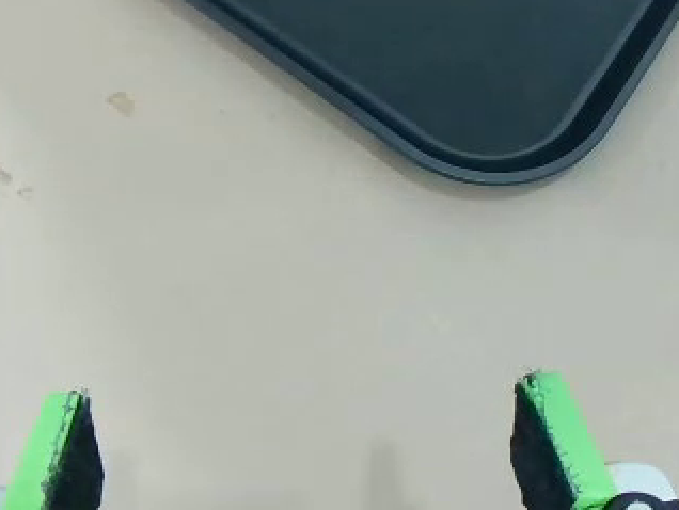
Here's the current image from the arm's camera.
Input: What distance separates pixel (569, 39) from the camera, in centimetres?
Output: About 30.7cm.
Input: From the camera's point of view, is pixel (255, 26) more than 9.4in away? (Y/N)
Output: Y.
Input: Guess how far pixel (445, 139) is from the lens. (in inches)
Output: About 11.7in.
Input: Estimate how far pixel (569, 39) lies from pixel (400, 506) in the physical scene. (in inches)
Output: About 7.8in.
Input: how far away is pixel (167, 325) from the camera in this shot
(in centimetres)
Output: About 28.8cm.
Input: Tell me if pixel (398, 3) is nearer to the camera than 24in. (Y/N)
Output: Y.
